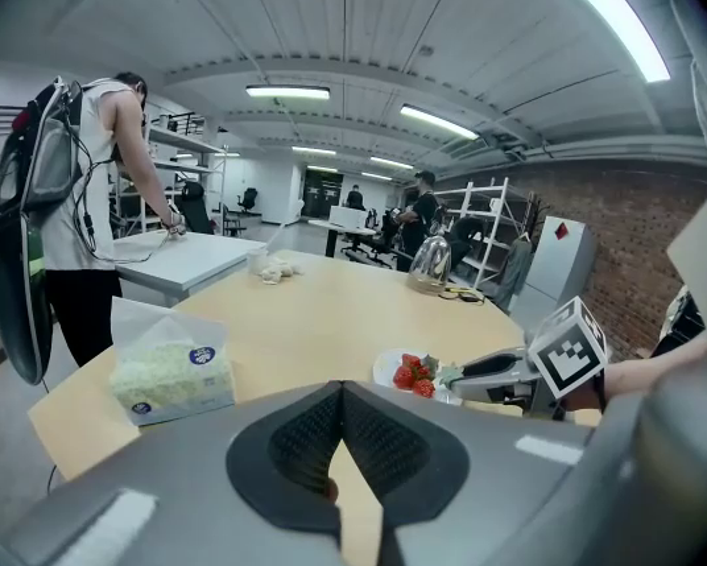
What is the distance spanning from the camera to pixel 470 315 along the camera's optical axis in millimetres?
616

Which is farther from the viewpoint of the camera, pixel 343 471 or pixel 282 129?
pixel 282 129

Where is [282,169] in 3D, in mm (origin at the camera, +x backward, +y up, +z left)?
(-4851, 3146, 1897)

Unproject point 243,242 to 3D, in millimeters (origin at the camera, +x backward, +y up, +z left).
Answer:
(-925, 215, 564)

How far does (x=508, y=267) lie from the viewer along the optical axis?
2376 millimetres

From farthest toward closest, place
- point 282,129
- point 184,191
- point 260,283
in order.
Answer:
point 282,129, point 184,191, point 260,283

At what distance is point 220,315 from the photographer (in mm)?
355

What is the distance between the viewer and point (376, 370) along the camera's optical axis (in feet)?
0.998

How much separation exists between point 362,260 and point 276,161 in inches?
210.14

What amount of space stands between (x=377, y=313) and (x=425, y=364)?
0.722 feet

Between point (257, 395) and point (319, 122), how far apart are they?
4.704 m

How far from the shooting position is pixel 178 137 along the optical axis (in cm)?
183.1

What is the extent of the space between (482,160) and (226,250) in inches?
185.33

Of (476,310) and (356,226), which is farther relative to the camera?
(356,226)

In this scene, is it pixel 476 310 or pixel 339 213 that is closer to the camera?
pixel 476 310

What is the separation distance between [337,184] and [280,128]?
1.984m

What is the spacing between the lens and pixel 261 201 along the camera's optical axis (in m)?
5.109

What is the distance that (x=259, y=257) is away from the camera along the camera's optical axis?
0.572 m

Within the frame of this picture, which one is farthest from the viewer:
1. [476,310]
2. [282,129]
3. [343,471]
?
[282,129]

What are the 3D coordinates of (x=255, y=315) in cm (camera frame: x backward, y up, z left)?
(-38.7, -7.0, 20.7)

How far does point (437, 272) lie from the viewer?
685 mm

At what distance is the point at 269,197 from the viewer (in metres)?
5.079

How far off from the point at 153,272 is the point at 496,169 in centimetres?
489.4
